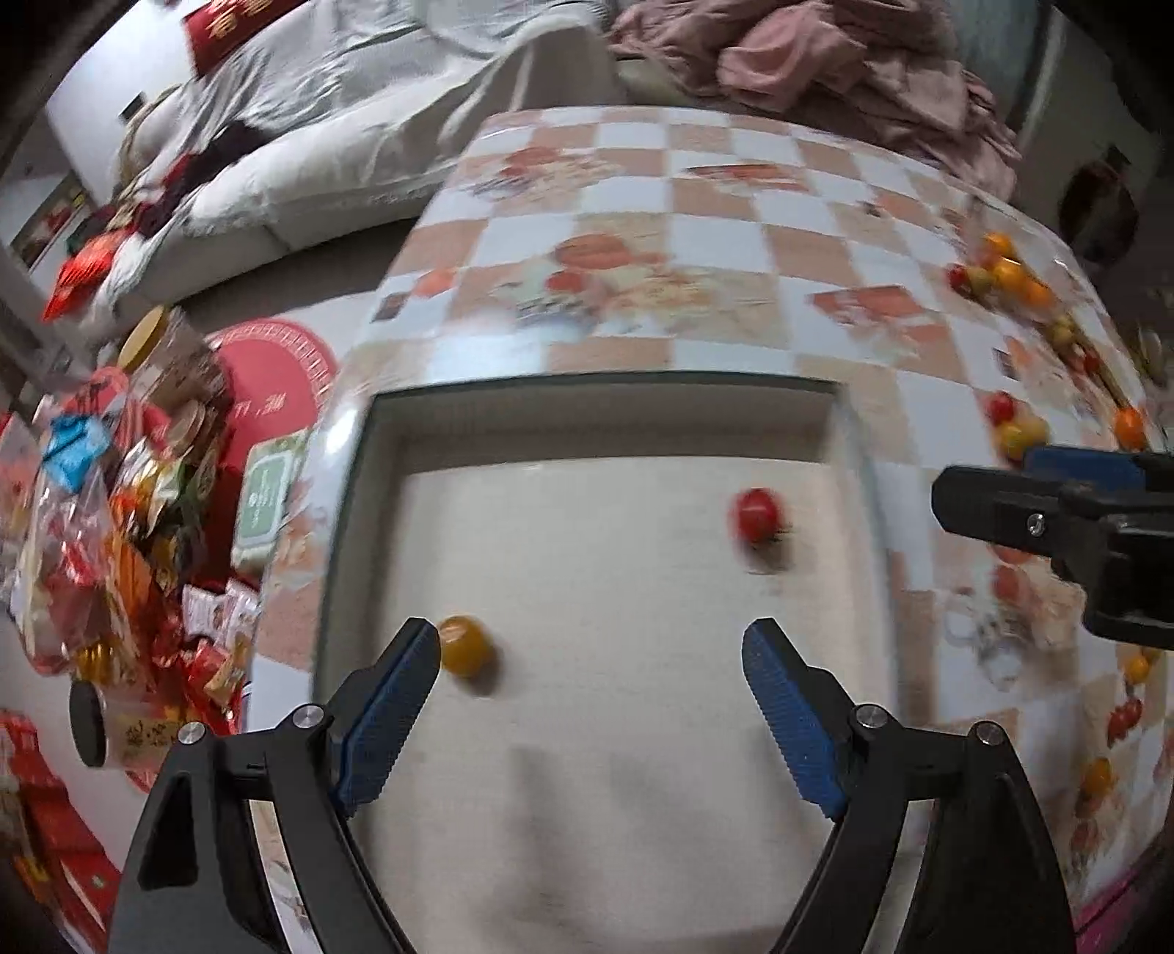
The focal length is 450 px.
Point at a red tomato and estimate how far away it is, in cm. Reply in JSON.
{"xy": [756, 508], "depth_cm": 16.5}
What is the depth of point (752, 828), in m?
0.13
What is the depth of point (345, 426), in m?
0.22
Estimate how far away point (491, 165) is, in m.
0.32
